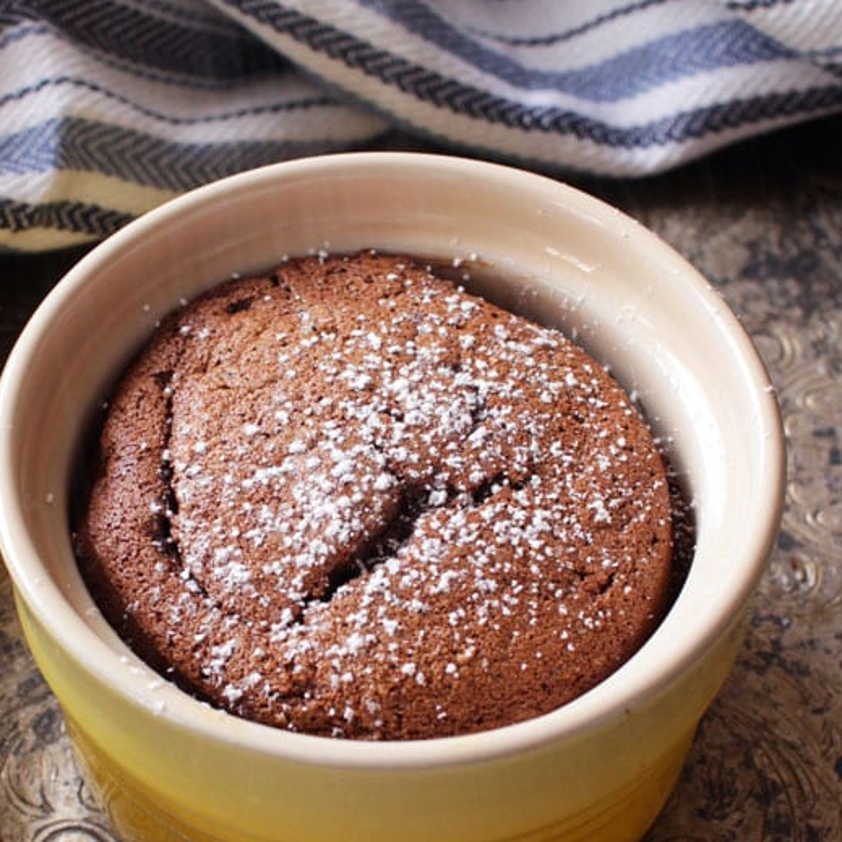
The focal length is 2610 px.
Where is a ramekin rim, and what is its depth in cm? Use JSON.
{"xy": [377, 753], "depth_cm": 28.8}
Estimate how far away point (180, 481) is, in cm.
32.5
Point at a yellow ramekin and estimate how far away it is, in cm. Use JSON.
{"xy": [430, 789], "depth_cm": 29.1}
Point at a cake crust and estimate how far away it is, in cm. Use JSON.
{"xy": [372, 506], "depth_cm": 31.7}
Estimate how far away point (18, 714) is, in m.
0.348
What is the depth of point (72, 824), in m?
0.338
